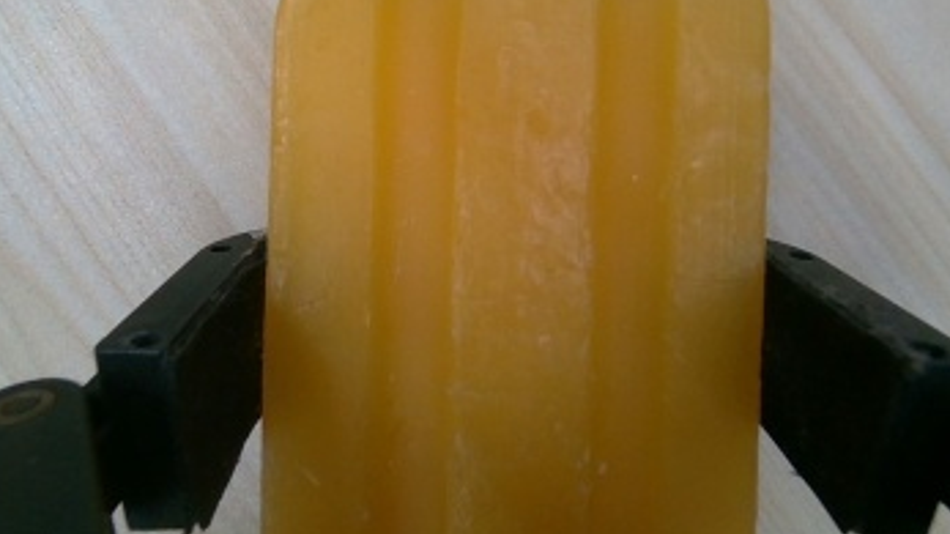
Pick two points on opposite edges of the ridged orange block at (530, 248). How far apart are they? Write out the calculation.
Actual span: about 6.3 cm
Edge pixels: (270, 241), (763, 255)
Apparent span = sqrt((763 - 270)^2 + (255 - 241)^2) = 493 px
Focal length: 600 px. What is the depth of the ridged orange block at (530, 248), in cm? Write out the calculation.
Depth = focal length * actual span / apparent span = 600 * 6.3 / 493 = 7.7 cm
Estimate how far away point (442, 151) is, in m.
0.075
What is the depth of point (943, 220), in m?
0.119
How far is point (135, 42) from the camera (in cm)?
10.9
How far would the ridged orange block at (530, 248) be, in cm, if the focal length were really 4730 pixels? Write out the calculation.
Depth = focal length * actual span / apparent span = 4730 * 6.3 / 493 = 60.4 cm
